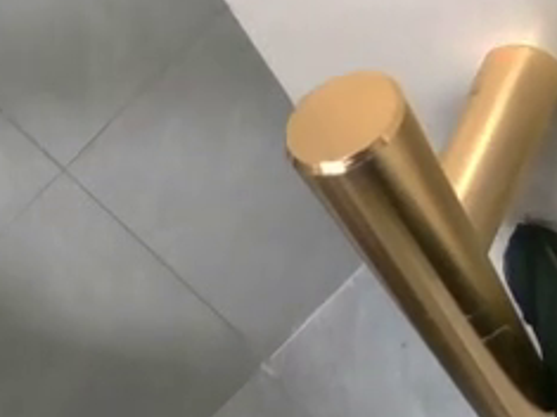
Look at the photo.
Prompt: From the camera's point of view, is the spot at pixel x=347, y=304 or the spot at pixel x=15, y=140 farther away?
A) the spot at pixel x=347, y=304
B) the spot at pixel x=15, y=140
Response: A

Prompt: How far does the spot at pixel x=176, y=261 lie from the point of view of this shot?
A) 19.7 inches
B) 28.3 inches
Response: B

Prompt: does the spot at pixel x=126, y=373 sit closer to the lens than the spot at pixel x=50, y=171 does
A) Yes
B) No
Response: B

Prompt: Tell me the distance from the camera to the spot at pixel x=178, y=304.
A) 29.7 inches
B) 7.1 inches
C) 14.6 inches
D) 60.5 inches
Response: A

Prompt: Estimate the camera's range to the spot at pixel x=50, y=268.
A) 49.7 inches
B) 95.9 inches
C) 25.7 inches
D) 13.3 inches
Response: C

